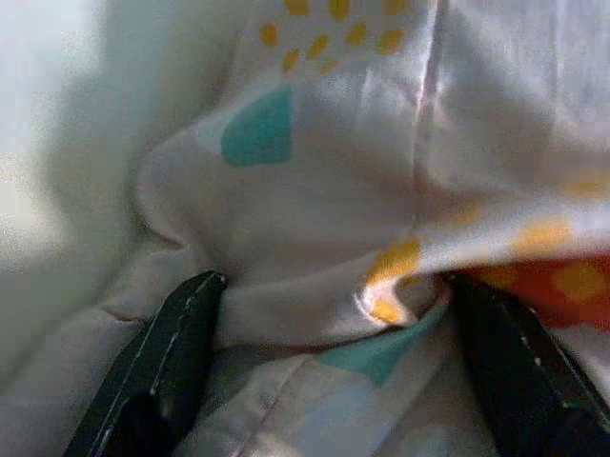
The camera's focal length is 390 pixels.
please estimate depth for pixel (565, 98)
[A] 0.275 metres [B] 0.079 metres [C] 0.147 metres
B
What is the distance between pixel (192, 373) and pixel (308, 421), measured point to point?
0.026 metres
Range to pixel (436, 78)?
[A] 0.039 metres [B] 0.081 metres
B
